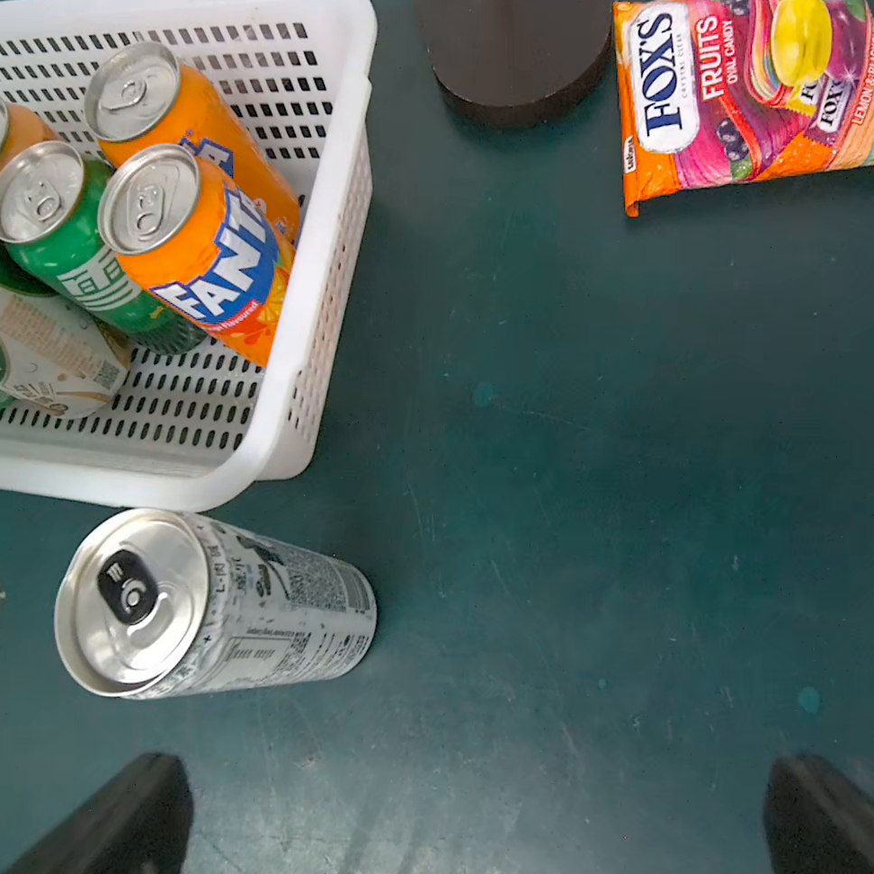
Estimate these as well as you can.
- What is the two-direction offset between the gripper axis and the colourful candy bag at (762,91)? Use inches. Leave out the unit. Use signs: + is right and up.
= 6.4, 4.1
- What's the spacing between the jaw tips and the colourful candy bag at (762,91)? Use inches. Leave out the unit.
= 14.8
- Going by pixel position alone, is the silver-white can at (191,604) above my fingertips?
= yes
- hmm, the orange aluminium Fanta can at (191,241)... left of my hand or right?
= left
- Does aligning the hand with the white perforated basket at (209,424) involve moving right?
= no
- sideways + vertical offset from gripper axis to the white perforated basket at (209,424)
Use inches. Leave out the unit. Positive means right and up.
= -6.4, -2.7
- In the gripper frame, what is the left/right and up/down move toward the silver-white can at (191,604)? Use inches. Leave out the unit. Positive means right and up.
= -3.4, -1.5
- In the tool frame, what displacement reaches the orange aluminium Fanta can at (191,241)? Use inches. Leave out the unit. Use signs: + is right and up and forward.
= -4.9, 1.7, 8.7
